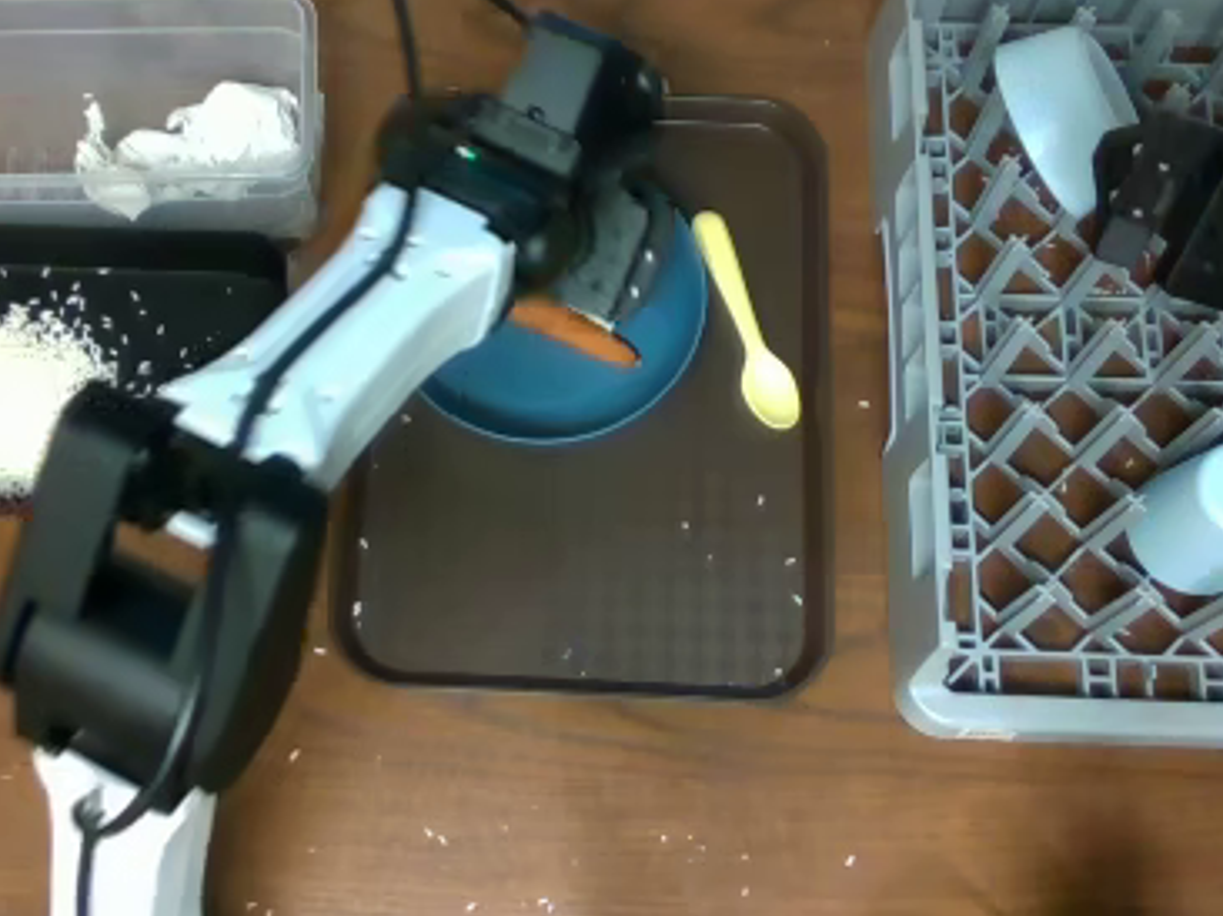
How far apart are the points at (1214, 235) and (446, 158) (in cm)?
31.6
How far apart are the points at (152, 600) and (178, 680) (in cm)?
3.2
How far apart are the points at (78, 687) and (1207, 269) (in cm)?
46.9
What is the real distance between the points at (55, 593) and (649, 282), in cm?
42.2
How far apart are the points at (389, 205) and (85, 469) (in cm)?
18.5
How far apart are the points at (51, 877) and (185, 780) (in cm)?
13.7
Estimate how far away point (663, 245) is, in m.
0.839
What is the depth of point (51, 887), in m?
0.613
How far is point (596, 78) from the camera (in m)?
0.694
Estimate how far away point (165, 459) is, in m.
0.519
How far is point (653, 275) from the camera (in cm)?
83.6
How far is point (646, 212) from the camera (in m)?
0.813
